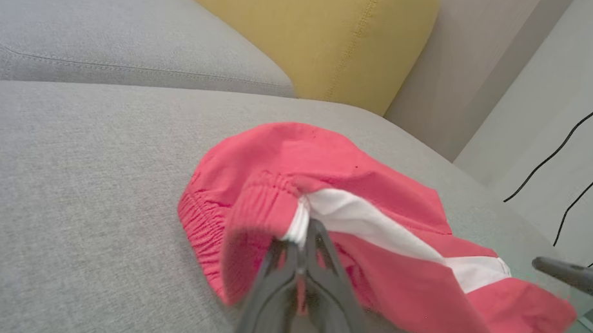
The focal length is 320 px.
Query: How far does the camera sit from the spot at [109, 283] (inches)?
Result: 5.9 inches
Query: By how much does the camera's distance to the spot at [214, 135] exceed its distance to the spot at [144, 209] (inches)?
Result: 4.4 inches
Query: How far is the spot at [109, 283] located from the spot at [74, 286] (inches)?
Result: 0.6 inches
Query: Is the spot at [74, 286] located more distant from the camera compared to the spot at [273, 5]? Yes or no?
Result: no
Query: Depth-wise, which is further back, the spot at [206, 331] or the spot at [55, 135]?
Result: the spot at [55, 135]
